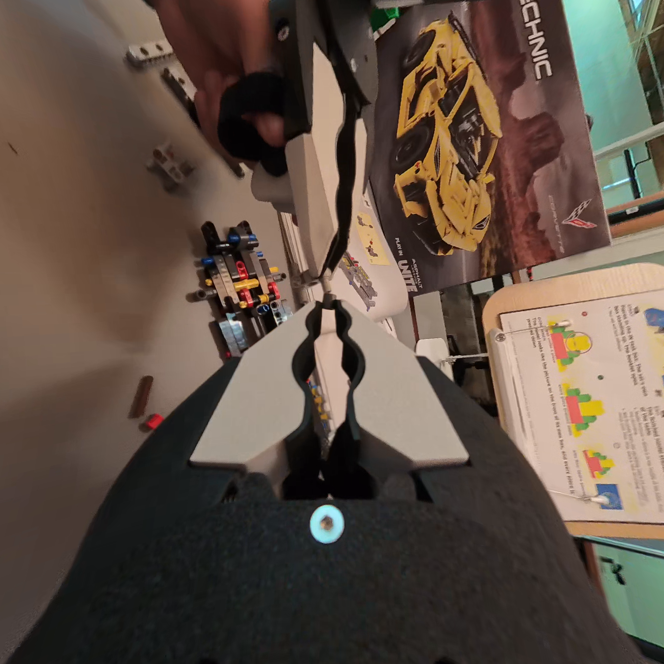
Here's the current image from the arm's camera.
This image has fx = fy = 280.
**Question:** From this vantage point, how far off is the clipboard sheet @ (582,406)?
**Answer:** Its depth is about 37.3 cm.

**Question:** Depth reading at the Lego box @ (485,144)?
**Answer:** Maybe 36.5 cm.

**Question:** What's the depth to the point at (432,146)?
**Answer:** Depth: 39.9 cm.

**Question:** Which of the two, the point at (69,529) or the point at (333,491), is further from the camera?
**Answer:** The point at (333,491) is the farther one.

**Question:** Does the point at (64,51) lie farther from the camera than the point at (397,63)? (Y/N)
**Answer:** N

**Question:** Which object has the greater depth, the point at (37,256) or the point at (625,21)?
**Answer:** Probably the point at (625,21).

